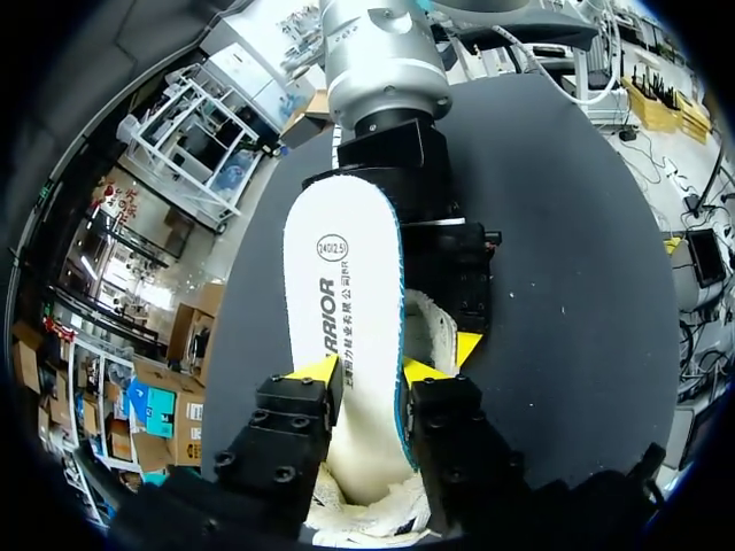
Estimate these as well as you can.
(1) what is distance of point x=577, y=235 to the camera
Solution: around 16.3 cm
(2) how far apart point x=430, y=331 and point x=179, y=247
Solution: around 381.4 cm
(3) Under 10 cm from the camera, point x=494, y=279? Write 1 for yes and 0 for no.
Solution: 0
